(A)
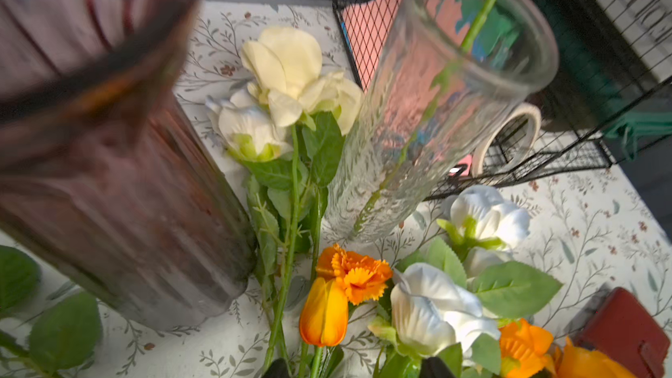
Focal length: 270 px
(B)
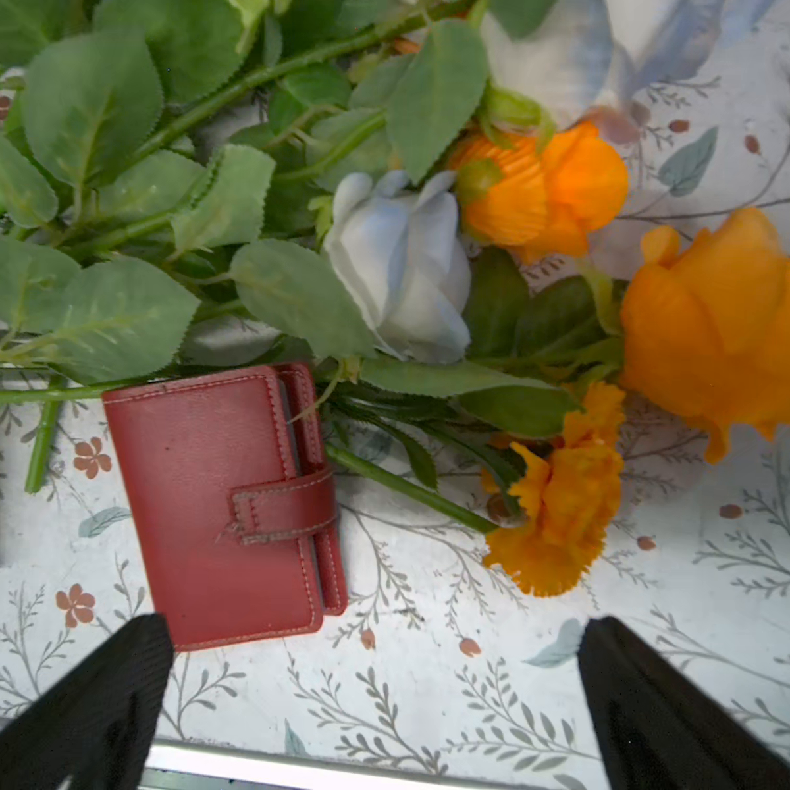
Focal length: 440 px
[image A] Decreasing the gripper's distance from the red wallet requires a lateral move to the right.
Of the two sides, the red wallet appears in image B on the left.
